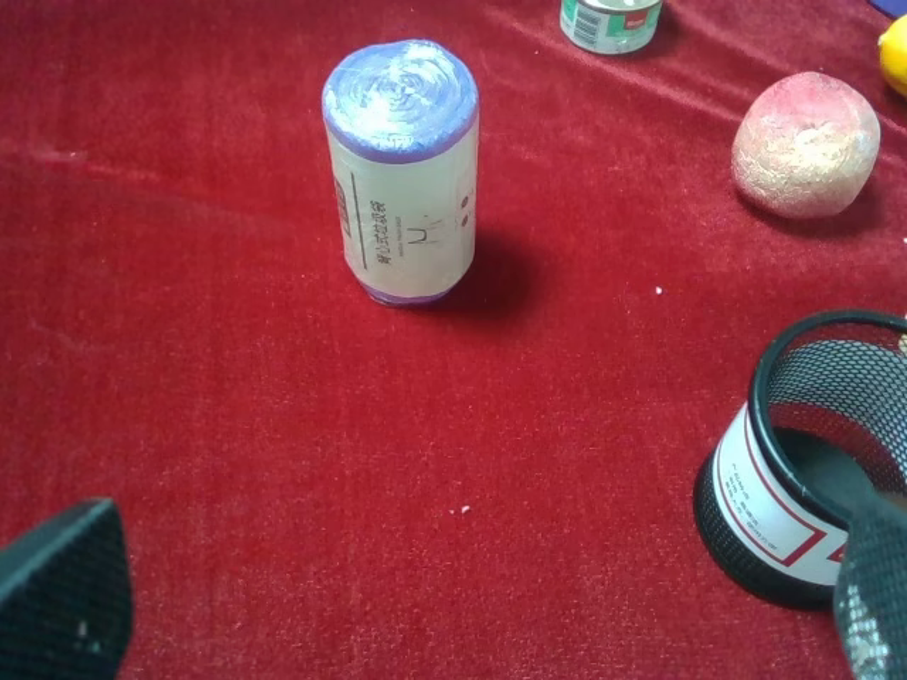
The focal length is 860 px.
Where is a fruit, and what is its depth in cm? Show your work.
Pixel: (805, 142)
Edges: (745, 116), (867, 176)
Apparent size = √((867 − 745)² + (176 − 116)²) = 136 px
Actual size ≈ 6.8 cm
Depth = focal length × actual size ÷ apparent size = 860 × 6.8 ÷ 136 = 43.0 cm
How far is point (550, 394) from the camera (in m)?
0.41
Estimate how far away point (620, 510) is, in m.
0.39
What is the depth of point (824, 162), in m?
0.43
